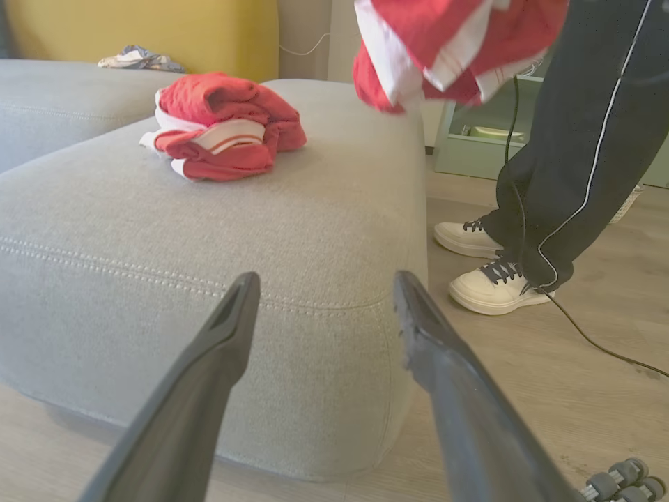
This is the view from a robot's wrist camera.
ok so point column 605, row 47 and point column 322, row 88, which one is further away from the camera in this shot Point column 322, row 88, I'd say.
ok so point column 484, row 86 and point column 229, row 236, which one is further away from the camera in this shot Point column 229, row 236, I'd say.
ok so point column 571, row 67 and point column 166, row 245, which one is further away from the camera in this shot Point column 571, row 67, I'd say.
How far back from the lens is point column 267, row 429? Depth: 0.327 meters.
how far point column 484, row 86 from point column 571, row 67 Best guess: 0.442 meters.
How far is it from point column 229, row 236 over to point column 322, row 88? Approximately 0.760 meters.
